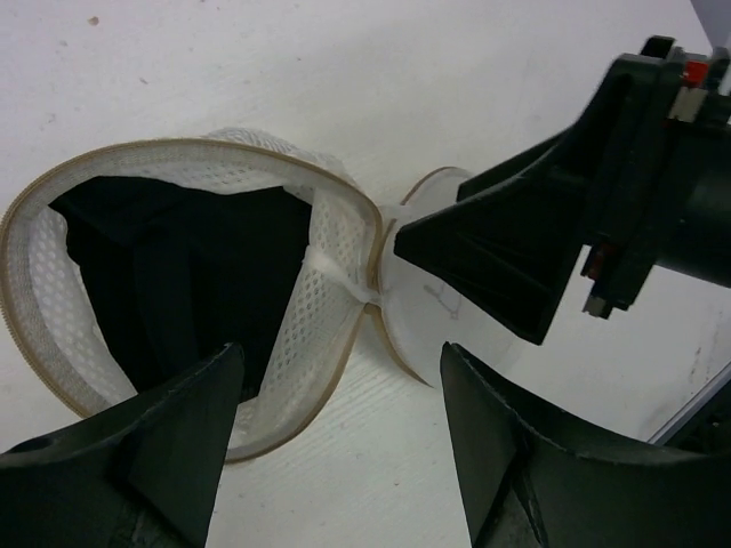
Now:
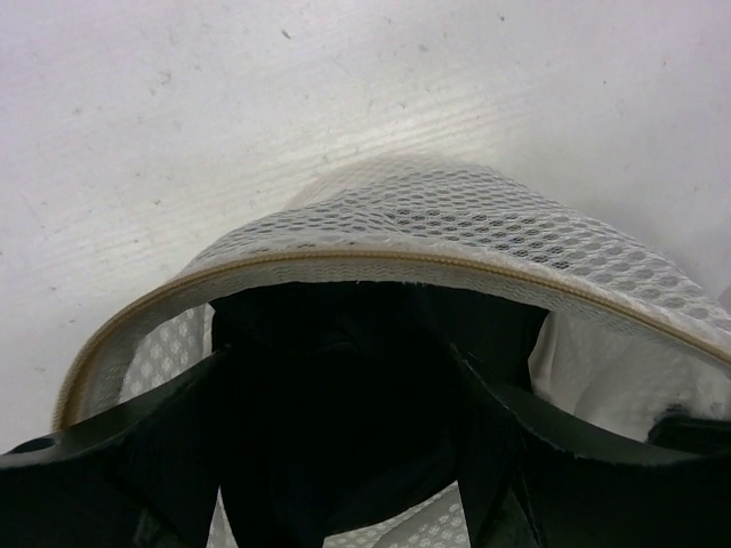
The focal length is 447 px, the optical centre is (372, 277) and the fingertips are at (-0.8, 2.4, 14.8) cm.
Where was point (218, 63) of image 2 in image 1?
[91, 105]
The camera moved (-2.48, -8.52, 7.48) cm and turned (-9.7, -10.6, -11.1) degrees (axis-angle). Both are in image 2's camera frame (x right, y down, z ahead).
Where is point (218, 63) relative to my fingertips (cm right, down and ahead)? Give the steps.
In image 1: (91, 105)
Lens distortion: small
Corrected for the turn = (91, 105) rotated by (9.7, 10.6, 11.1) degrees = (220, -13)
Parallax in y = -13 - 63 = -76 px
Pixels from centre = -13 - 277 = -290 px
Depth = (focal length · move down - pixels from centre · move ahead) / parallax = (447 · (-8.52) - (-290) · 7.48) / (-76) = (-3808.44 - (-2169.2)) / (-76) = -1639.24 / (-76) = 21.6 cm
Right of the camera ≈ -7.5 cm
Down from the camera ≈ -10.5 cm
From the fingertips = (right, down, depth) - fingertips = (-7.5, -10.5, 21.6) - (-0.8, 2.4, 14.8) = (-6.7, -12.9, 6.8) cm
If I closed now, would that point be between the fingertips? no
